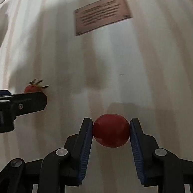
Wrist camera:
the smooth red round fruit at 110,130 camera range: 112 mm
the point at 170,159 camera range: 70 mm
the point at 192,53 camera range: 132 mm
the point at 146,76 camera range: 147 mm
the point at 54,158 camera range: 77 mm
the point at 116,45 camera range: 164 mm
viewer distance to the point at 144,39: 153 mm
